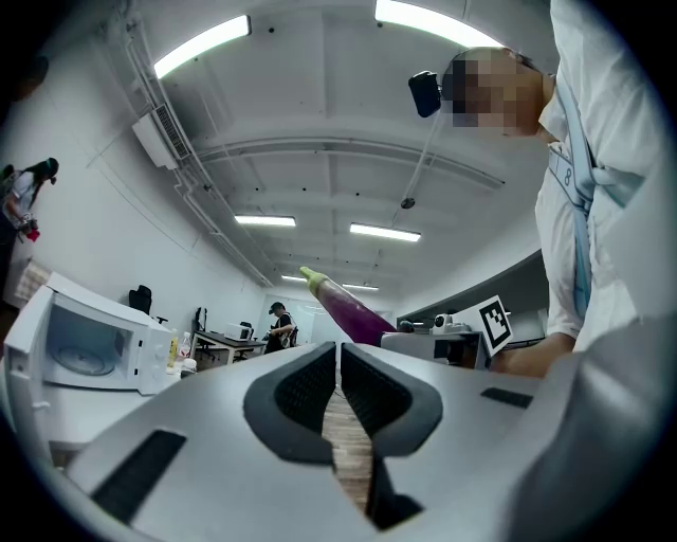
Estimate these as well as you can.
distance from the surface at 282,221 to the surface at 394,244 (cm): 291.8
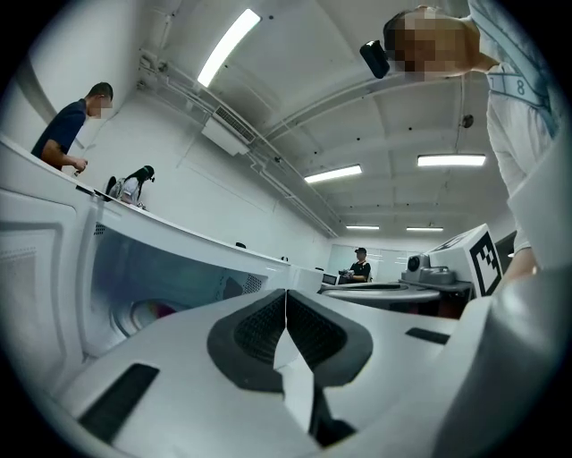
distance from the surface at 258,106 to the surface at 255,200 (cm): 214.1
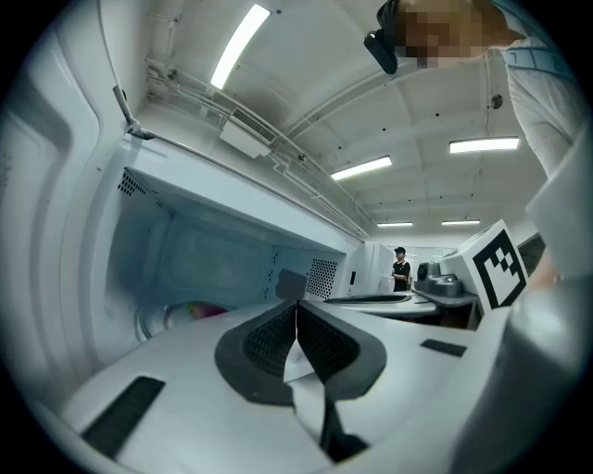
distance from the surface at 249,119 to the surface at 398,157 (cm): 321.4
